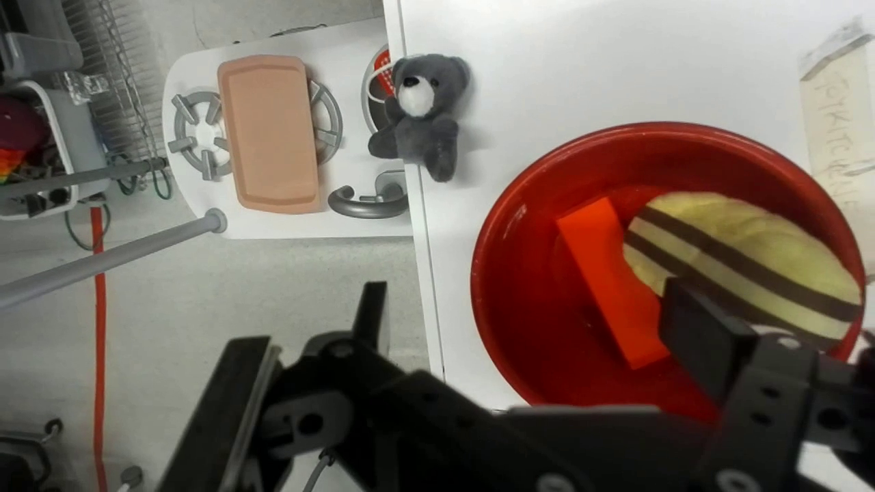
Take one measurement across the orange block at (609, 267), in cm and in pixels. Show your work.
Physical span ≈ 8.9 cm
Edge pixels: (581, 208), (655, 362)
Span in pixels = √((655 - 581)² + (362 - 208)²) = 171 px
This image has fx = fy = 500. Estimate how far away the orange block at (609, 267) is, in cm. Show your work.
Depth = focal length · physical span / span in pixels = 500 · 8.9 / 171 = 26.0 cm
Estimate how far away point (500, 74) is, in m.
0.268
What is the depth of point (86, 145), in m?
1.201
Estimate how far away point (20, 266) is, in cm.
168.2
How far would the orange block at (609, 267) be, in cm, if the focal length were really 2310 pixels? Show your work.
Depth = focal length · physical span / span in pixels = 2310 · 8.9 / 171 = 120.2 cm
